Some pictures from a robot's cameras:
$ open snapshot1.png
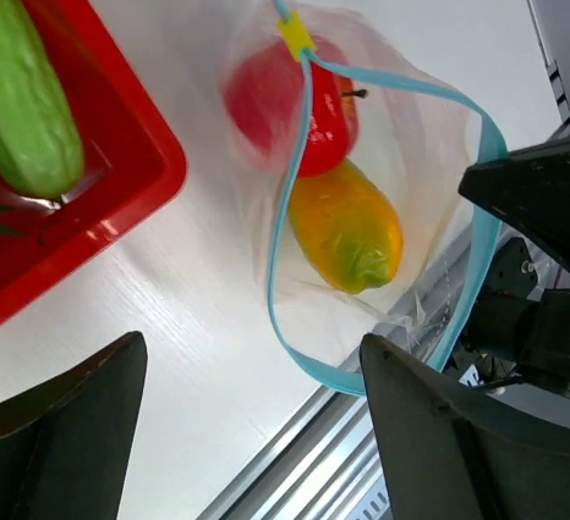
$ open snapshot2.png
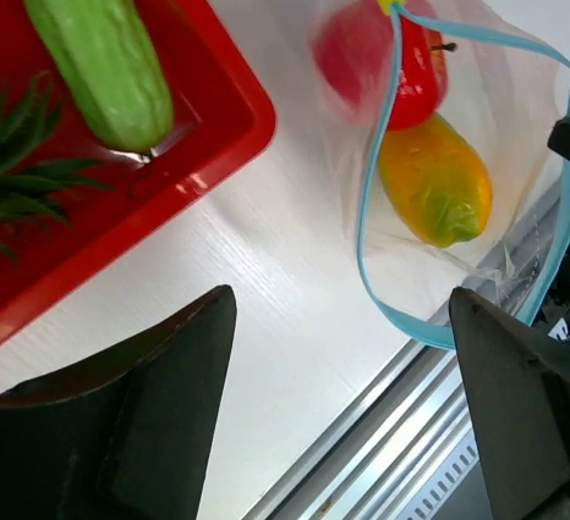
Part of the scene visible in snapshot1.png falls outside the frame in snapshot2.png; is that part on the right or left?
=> right
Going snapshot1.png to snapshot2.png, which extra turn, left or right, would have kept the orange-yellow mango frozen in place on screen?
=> right
